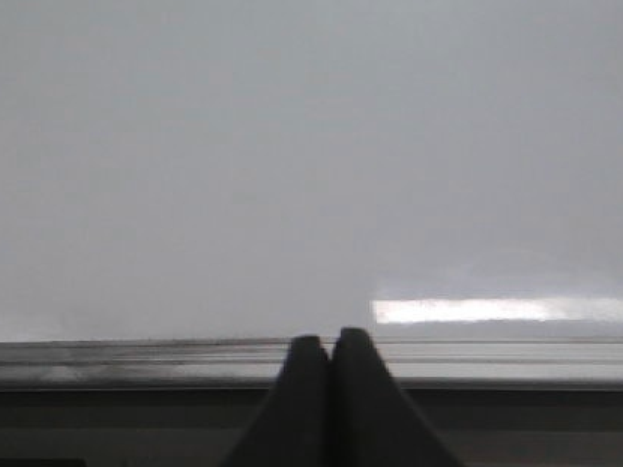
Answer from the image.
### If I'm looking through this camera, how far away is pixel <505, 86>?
0.313 m

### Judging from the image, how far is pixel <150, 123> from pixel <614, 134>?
0.208 m

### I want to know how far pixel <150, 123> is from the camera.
0.347 m

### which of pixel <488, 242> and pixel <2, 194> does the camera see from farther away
pixel <2, 194>

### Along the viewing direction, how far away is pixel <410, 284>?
0.322 m

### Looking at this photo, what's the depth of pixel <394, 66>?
0.322 m

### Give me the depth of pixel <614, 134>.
0.306 m

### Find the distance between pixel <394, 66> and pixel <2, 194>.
0.199 m

